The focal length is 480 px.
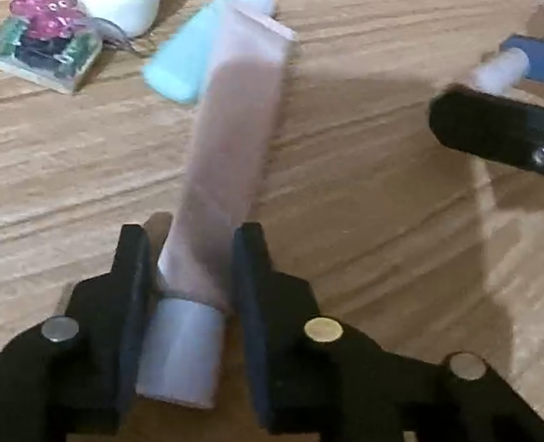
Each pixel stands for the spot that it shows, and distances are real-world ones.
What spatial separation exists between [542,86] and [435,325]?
0.564 feet

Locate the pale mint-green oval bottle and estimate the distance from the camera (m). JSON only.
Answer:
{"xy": [183, 61], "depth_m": 0.158}

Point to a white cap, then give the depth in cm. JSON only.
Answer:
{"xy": [181, 353], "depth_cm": 10.6}

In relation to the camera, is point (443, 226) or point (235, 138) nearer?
point (235, 138)

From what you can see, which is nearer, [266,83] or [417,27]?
[266,83]

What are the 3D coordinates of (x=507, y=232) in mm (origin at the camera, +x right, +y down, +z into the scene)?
(95, 9, 176)

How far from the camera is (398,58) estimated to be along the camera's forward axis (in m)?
0.211

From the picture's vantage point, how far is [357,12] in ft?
0.726

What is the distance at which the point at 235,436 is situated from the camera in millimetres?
116

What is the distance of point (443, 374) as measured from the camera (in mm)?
77

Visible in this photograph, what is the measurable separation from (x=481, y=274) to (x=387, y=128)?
0.069 m

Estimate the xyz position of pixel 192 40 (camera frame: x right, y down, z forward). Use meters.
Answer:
(-0.028, -0.065, 0.162)

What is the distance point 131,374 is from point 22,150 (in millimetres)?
91

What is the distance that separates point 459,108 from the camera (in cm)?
13.1

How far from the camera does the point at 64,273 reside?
0.122 metres

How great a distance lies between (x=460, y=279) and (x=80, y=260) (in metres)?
0.124

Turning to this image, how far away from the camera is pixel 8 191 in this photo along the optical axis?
0.418 ft

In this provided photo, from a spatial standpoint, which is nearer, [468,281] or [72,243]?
[72,243]

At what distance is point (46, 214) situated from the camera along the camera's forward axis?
129mm
